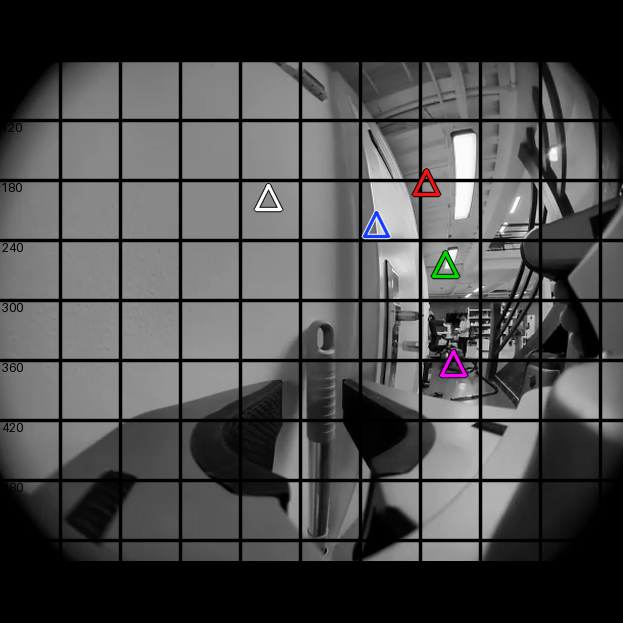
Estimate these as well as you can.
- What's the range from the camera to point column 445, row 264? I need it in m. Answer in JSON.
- {"estimate_m": 3.01}
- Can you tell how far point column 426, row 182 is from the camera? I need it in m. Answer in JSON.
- {"estimate_m": 1.29}
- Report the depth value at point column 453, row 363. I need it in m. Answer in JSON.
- {"estimate_m": 2.82}
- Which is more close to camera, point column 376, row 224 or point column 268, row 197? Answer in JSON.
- {"estimate": "point column 268, row 197"}
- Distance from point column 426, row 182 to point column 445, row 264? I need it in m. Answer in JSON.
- {"estimate_m": 2.63}
